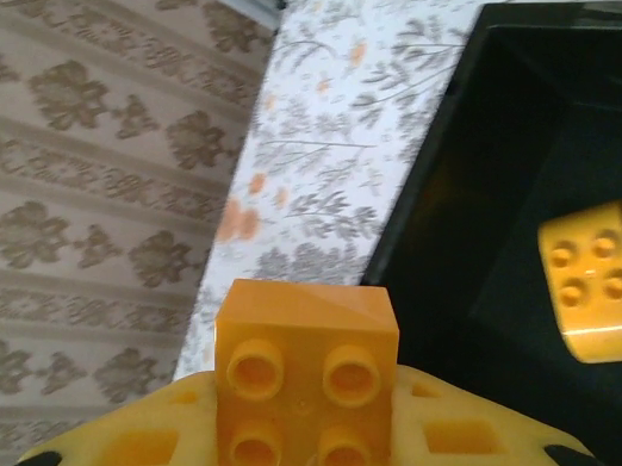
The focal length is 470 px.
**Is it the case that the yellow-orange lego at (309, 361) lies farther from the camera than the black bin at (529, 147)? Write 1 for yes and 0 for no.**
0

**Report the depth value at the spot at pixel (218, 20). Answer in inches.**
It's 20.0 inches away.

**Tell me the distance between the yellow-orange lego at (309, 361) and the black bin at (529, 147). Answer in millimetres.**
About 183 millimetres.

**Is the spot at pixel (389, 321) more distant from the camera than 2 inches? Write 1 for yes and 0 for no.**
1

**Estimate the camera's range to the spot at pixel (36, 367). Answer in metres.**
It's 0.474 metres away.

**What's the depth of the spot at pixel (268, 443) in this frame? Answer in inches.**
I'd say 3.1 inches.

